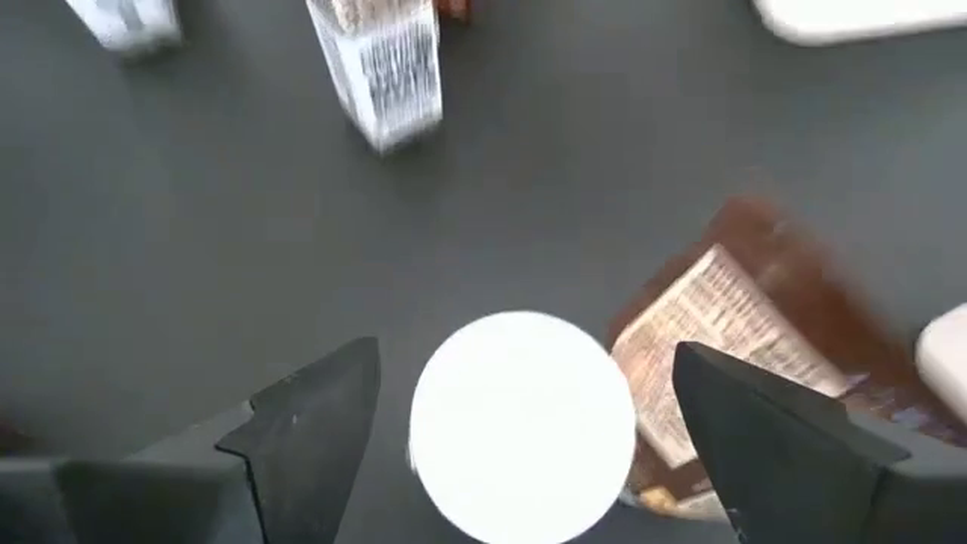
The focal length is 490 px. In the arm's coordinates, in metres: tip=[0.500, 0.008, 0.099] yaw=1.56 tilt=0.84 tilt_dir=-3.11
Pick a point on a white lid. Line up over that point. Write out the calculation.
White lid: at (522, 417)
Spot straight below the gripper: (532, 358)
Offset right in the image ≈ -0.003 m
Offset up in the image ≈ -0.014 m
Image right, in the arm's axes = (cos(yaw), sin(yaw)) = (cos(1.56), sin(1.56)) = (0.011, 1.000)
Image up, in the arm's axes = (-sin(yaw), cos(yaw)) = (-1.000, 0.011)
Move = offset right * image right + offset up * image up = -0.003 * (0.011, 1.000) + (-0.014) * (-1.000, 0.011) = (0.014, -0.003) m
New position = tip + move = (0.500, 0.008) + (0.014, -0.003) = (0.514, 0.005) m
Distance to move = sqrt(0.014^2 + (-0.003)^2) = 0.014 m
Already lined up (within 0.02 m)? 0.014 < 0.02, so yes
